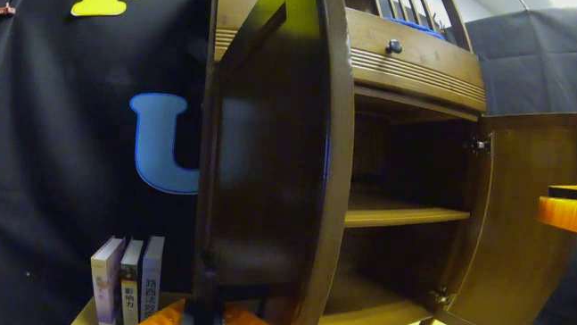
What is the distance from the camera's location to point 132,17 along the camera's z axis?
0.657 metres

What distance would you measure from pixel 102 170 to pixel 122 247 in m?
0.277

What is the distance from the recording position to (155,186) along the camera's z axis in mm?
708

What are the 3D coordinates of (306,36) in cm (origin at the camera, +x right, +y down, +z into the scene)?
(1.1, -6.1, 11.4)

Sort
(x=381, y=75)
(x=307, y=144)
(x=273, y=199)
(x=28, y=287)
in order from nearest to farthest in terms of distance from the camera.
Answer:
(x=307, y=144) < (x=273, y=199) < (x=381, y=75) < (x=28, y=287)

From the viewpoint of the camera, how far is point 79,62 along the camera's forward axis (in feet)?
1.974

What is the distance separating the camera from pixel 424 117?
0.622 metres

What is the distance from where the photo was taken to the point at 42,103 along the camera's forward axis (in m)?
0.553

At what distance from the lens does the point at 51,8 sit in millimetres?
527

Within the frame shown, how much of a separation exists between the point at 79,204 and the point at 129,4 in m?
0.715

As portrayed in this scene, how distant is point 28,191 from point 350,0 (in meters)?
1.276

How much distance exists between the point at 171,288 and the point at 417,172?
80.8cm

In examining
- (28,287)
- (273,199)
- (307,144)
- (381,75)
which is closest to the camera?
(307,144)

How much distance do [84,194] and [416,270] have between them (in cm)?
94.8

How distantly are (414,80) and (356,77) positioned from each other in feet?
0.413

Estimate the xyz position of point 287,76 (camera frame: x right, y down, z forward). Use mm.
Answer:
(1, -48, 135)

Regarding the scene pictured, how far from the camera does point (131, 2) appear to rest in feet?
2.140

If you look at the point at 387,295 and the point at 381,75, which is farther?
the point at 387,295

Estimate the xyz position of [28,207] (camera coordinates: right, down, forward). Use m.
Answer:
(-0.713, 0.151, 0.545)

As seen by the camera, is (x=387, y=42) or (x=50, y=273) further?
(x=50, y=273)

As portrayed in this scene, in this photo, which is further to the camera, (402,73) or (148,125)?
(148,125)

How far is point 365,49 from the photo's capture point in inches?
16.70

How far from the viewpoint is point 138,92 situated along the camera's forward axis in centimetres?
68.1
